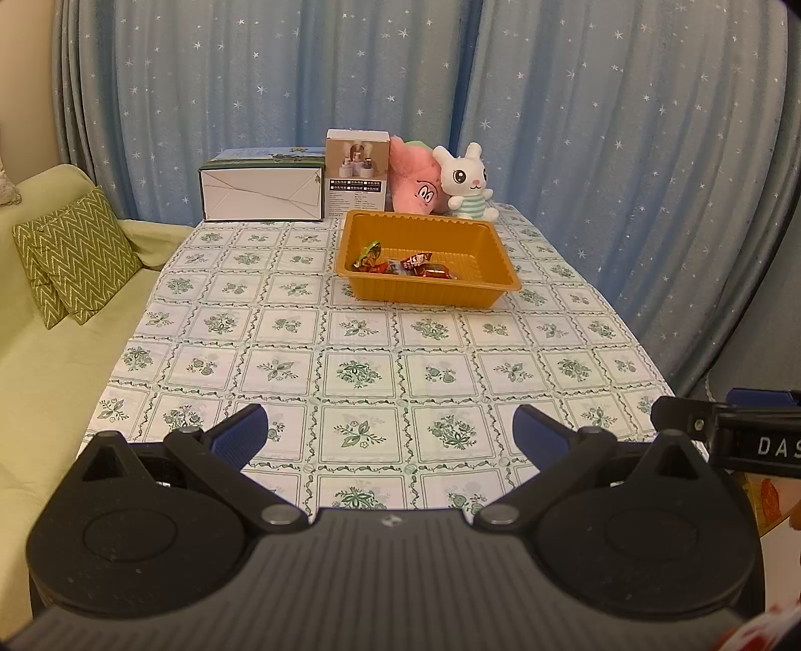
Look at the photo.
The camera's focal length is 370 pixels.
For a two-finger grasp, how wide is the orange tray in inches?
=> 10.7
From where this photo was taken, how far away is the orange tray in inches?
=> 27.2
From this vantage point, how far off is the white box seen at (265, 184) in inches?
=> 28.1
